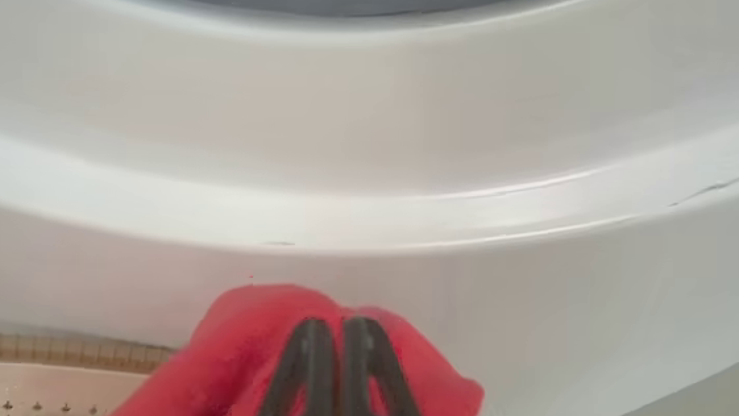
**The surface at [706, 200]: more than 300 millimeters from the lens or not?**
no

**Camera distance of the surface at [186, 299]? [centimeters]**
The surface at [186, 299] sits about 24.5 centimeters away.

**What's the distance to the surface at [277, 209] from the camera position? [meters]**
Approximately 0.217 meters.

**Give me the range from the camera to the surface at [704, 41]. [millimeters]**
175 millimeters.

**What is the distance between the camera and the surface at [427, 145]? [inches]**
Close to 8.0 inches.

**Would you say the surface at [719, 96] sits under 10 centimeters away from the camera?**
no

